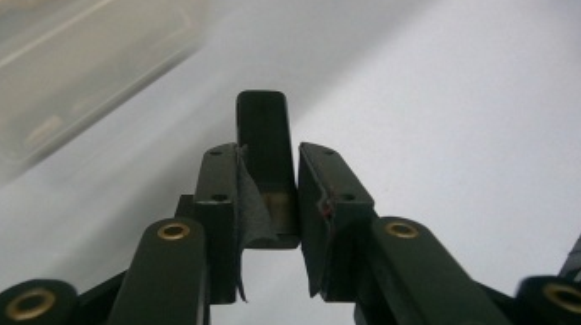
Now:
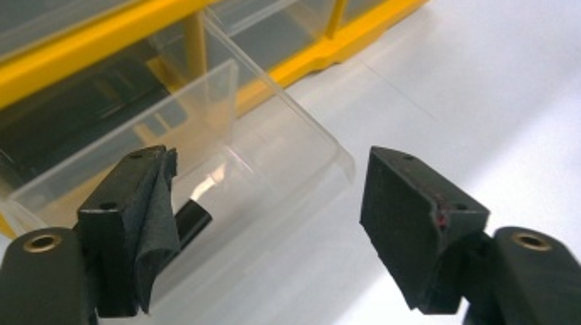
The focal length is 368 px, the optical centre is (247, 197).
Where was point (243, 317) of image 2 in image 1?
[147, 154]
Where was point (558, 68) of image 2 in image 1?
out of view
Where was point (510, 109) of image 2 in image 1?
out of view
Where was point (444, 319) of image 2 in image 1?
[378, 155]
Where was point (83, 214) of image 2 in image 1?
on the gripper
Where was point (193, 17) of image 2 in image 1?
out of view
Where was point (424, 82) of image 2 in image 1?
out of view
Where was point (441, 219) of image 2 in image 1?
on the gripper
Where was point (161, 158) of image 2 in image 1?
on the gripper
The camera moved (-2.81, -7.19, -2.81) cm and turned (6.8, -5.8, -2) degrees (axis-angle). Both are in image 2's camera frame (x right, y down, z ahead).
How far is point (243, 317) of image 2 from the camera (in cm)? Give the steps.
In image 1: (147, 154)
Lens distortion: small
Corrected for the turn = (147, 154) rotated by (-6.8, 5.8, 2) degrees = (187, 196)
Shift in y = 196 − 317 = -121 px
Pixels from centre = 196 − 197 = -1 px
Depth = (focal length × move down − pixels from centre × move ahead) / shift = (368 × (-7.19) − (-1) × (-2.81)) / (-121) = (-2645.92 − 2.81) / (-121) = -2648.73 / (-121) = 21.9 cm
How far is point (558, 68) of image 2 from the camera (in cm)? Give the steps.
In image 1: out of view, so can't triangulate
Estimated depth ≈ 31.9 cm
